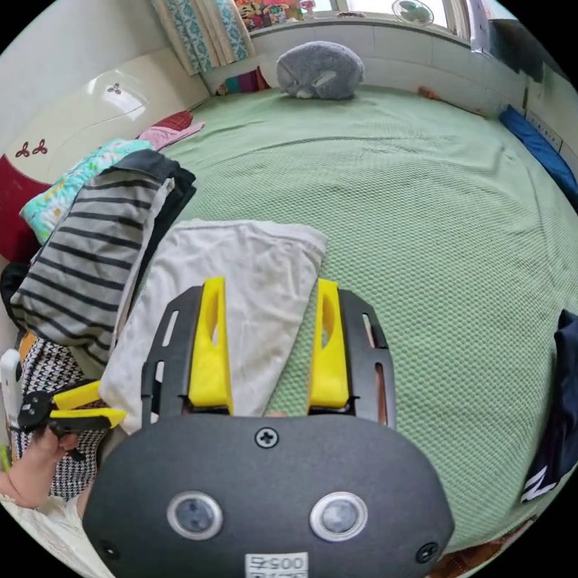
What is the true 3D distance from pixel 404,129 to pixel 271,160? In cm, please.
Straight line: 39.7 cm.
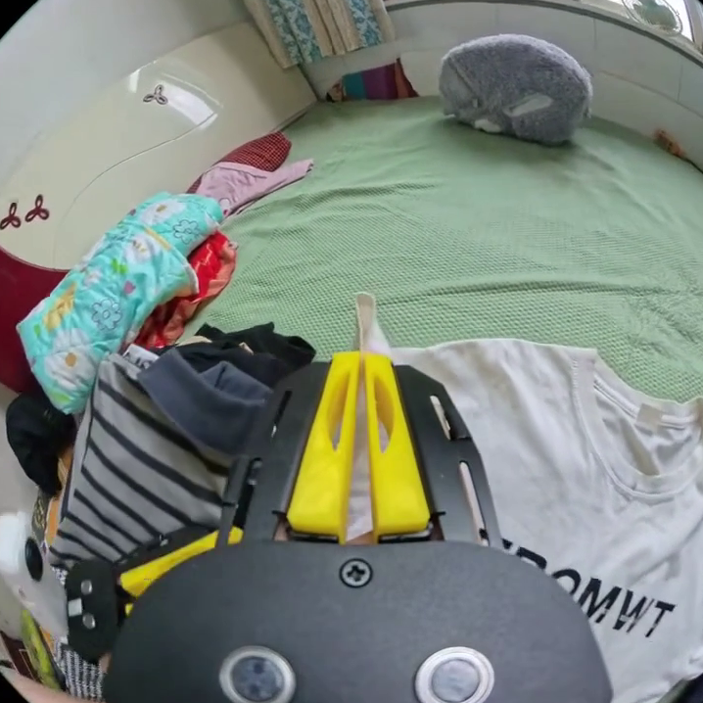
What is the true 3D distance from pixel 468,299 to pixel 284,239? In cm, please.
Straight line: 36.4 cm.
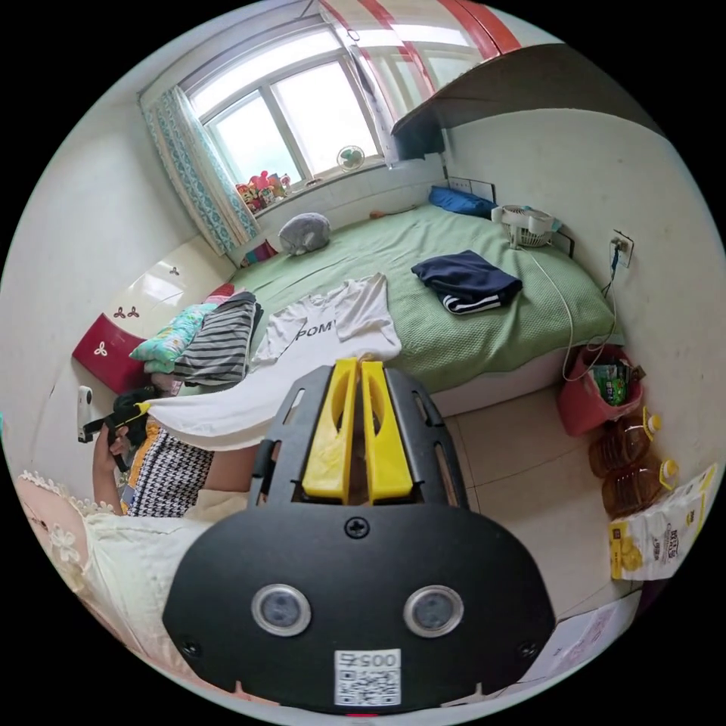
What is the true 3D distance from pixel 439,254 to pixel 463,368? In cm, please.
Straight line: 50.4 cm.
